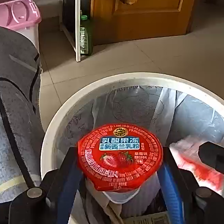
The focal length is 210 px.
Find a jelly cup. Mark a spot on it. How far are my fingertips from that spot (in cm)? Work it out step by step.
Where the fingertips would meet: at (120, 152), depth ≈ 13.1 cm
Jelly cup: at (119, 157), depth ≈ 10.8 cm
Forward = object depth − fingertip depth = 10.8 − 13.1 = -2.3 cm
Right of the fingertips ≈ 0.0 cm
Down from the fingertips ≈ -0.3 cm
Distance = √(forward² + right² + down²) = √((-2.3)² + 0.0² + (-0.3)²) = 2.3 cm
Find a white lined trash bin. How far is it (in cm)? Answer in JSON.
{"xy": [55, 132], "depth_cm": 20.1}
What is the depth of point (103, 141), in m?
0.116
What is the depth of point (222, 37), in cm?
168.2
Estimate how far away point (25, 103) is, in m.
0.262
